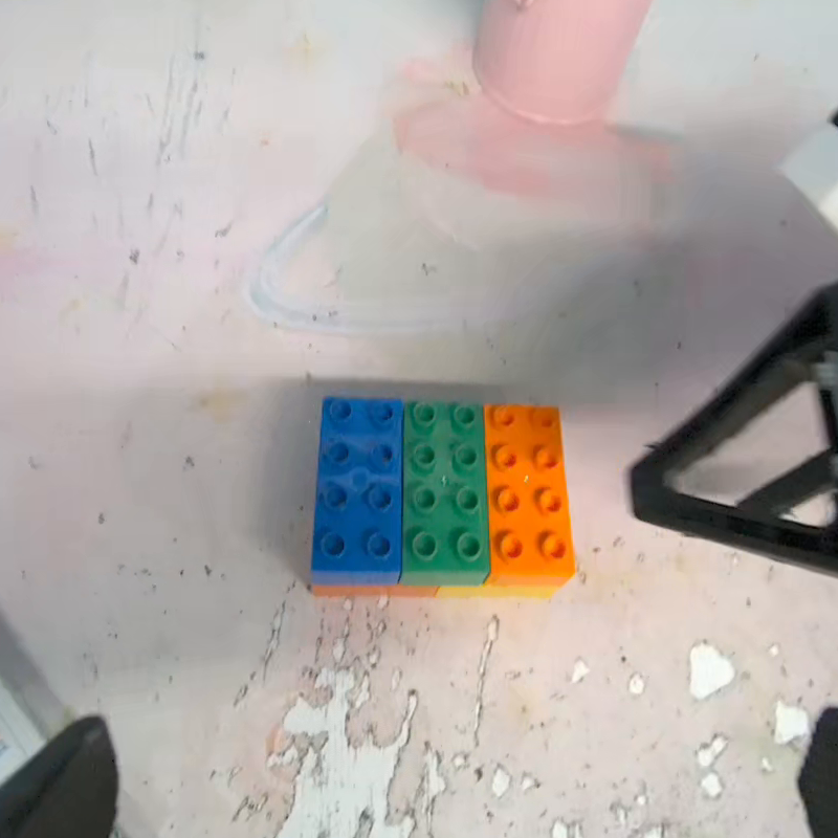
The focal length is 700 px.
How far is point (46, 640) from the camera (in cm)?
26.0
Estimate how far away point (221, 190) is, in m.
0.37
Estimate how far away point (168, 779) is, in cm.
24.5
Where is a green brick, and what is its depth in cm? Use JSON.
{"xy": [444, 520], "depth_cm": 26.3}
